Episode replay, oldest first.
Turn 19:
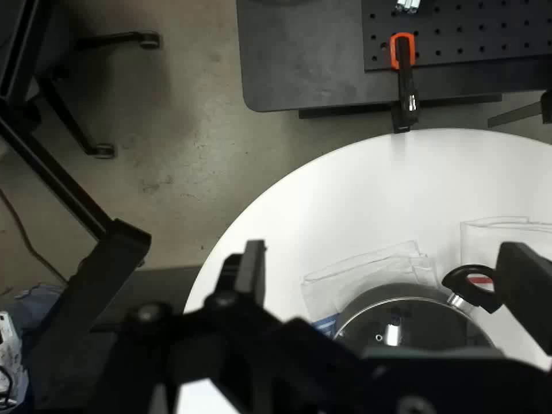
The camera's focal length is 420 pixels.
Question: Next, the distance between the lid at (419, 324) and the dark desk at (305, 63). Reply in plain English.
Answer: Around 393 mm, point to point.

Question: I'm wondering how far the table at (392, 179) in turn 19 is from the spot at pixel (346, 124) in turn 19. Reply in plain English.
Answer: Approximately 936 mm.

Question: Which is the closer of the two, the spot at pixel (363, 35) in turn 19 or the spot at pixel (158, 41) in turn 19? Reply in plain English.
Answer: The spot at pixel (363, 35) in turn 19 is nearer the lens.

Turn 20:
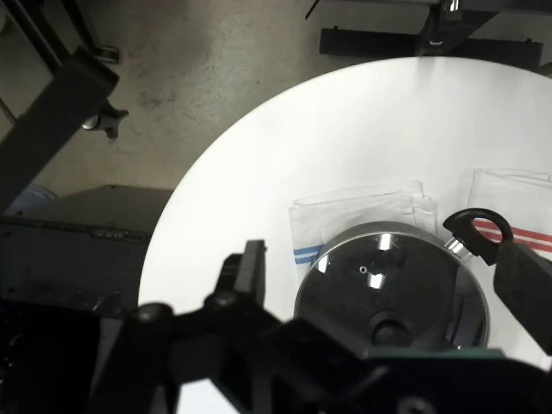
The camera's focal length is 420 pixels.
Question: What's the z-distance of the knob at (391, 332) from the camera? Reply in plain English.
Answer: Roughly 495 mm from the viewpoint.

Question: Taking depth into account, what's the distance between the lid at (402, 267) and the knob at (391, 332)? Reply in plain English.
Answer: Roughly 85 mm.

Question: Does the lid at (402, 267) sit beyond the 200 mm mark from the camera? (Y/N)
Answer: Y.

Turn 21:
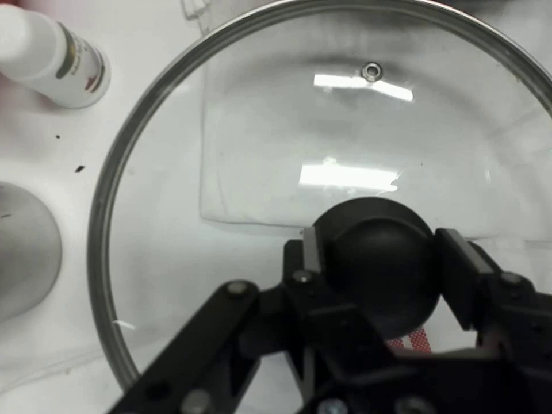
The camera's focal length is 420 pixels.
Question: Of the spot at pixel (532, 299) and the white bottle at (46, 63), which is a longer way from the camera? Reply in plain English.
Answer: My answer is the white bottle at (46, 63).

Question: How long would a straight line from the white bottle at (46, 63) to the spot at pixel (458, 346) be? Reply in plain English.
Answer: It comes to 292 mm.

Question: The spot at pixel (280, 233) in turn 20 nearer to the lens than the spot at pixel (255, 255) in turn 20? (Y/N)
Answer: N.

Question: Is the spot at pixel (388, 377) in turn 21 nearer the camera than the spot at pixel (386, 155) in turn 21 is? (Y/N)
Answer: Y.

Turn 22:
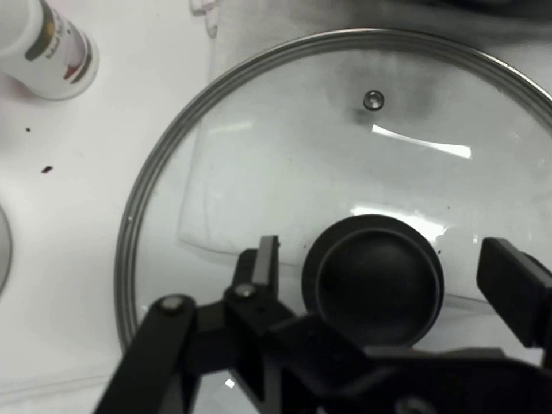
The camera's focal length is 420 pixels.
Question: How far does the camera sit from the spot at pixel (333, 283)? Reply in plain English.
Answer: I'd say 176 mm.

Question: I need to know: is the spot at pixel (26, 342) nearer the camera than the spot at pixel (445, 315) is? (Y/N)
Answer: N.

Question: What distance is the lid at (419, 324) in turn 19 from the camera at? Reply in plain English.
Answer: Somewhere near 579 mm.

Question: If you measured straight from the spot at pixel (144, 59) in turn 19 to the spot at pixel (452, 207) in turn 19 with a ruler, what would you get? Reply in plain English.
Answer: 1421 mm or so.

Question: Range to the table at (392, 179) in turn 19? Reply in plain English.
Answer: 672 mm.

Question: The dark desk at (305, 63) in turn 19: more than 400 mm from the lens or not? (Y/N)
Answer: Y.

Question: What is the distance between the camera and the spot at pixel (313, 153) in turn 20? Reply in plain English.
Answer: Approximately 643 mm.

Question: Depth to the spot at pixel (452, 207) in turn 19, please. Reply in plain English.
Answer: Around 659 mm.

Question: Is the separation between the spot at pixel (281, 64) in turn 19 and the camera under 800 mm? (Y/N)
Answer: Y.

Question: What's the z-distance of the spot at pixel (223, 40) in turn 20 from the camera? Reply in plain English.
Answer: 1550 mm from the camera.

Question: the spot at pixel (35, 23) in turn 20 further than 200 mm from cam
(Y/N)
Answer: Y.

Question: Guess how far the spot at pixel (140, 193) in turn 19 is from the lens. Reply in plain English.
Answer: Estimated at 1751 mm.

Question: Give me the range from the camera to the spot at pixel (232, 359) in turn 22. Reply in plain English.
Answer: Around 120 mm.

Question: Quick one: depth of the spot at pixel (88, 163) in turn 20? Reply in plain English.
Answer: Looks like 1755 mm.

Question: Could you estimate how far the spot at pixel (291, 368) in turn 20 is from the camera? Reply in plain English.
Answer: The camera is 86 mm from the spot at pixel (291, 368) in turn 20.

